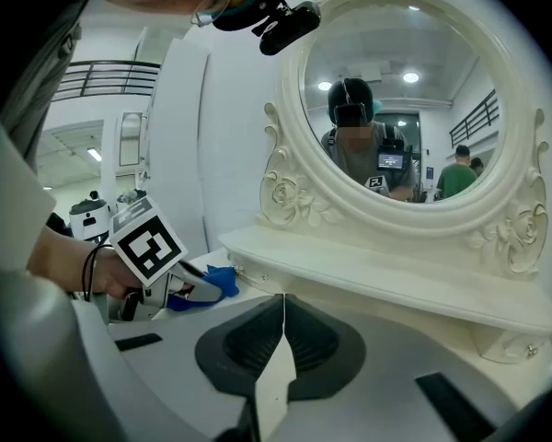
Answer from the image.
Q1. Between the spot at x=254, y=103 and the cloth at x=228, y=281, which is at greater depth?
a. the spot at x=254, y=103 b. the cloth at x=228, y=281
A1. a. the spot at x=254, y=103

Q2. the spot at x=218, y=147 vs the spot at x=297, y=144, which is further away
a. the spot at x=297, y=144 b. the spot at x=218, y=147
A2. b. the spot at x=218, y=147

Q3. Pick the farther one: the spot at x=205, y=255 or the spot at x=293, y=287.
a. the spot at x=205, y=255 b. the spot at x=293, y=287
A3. a. the spot at x=205, y=255

